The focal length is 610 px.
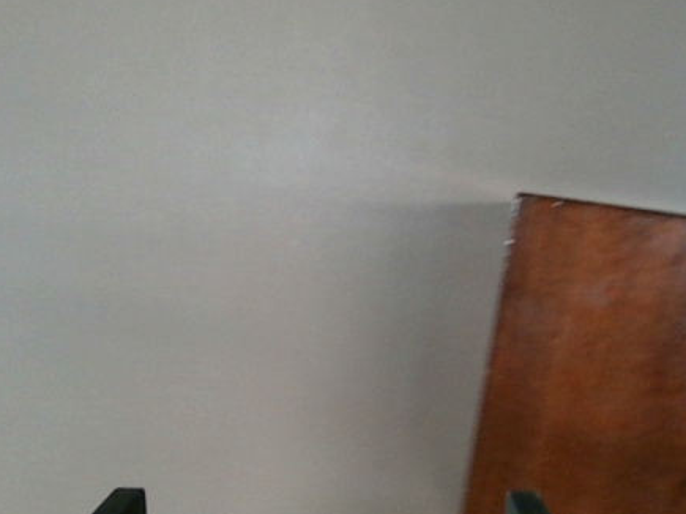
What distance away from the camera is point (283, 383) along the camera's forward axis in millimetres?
647

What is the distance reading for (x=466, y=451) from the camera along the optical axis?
594mm

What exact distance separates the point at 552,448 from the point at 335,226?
32.5 cm

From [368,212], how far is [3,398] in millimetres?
511

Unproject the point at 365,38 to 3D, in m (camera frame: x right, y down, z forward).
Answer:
(0.022, -0.211, 0.603)

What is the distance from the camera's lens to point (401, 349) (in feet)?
2.00

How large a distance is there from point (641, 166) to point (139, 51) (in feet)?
1.71

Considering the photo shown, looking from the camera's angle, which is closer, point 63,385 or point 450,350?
point 450,350

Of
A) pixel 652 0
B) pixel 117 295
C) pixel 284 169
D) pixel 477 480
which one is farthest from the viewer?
pixel 117 295

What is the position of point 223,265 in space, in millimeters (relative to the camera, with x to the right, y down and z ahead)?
(-128, 10, 659)

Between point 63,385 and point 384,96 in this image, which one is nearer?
point 384,96

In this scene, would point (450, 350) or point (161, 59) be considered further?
point (161, 59)

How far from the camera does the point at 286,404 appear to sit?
64.7 centimetres

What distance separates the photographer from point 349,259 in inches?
24.39

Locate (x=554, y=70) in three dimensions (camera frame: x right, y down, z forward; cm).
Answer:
(19.2, -16.9, 55.6)

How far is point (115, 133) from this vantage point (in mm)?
686

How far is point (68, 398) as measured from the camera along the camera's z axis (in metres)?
0.72

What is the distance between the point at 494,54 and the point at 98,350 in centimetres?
53.4

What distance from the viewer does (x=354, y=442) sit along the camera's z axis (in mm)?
627

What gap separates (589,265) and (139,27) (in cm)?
54.0

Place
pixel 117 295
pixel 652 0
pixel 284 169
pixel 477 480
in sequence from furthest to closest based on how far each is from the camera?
pixel 117 295 > pixel 284 169 > pixel 652 0 > pixel 477 480

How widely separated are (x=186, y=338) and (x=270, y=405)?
0.393 ft

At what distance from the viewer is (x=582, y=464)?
364 millimetres
